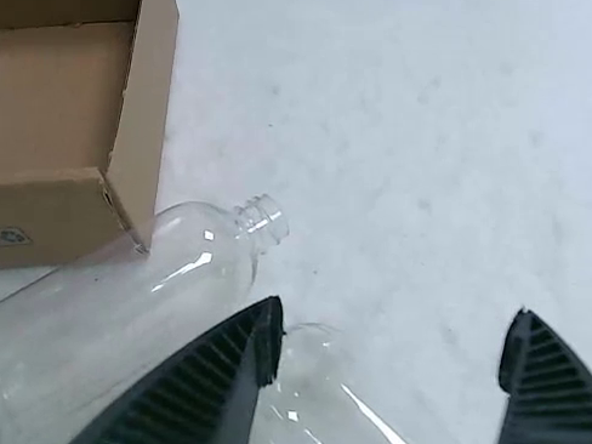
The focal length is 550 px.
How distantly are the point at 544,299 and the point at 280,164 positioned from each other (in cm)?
11.6

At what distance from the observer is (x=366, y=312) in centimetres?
20.0

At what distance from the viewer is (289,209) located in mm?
225

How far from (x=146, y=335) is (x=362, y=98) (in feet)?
0.459

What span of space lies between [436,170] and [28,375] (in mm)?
174

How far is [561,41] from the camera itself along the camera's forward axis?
267 millimetres

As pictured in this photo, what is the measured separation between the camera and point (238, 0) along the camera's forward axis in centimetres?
29.5

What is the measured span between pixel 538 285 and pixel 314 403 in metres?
0.093

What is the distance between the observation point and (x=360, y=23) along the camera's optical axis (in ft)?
0.917

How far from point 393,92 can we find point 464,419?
0.145 m

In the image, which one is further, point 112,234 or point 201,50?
point 201,50

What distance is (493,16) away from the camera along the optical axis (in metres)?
0.278

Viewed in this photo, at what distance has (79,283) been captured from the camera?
21.1cm

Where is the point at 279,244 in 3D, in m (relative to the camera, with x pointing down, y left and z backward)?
(0.009, 0.006, -0.215)

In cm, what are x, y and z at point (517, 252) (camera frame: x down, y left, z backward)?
(1.2, -8.4, -21.0)

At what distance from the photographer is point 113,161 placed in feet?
0.604

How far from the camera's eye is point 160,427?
0.292 feet

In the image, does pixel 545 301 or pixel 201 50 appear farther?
pixel 201 50

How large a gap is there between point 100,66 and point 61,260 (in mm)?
108

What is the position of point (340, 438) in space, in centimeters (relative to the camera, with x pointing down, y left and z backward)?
(7.0, -1.4, -17.9)
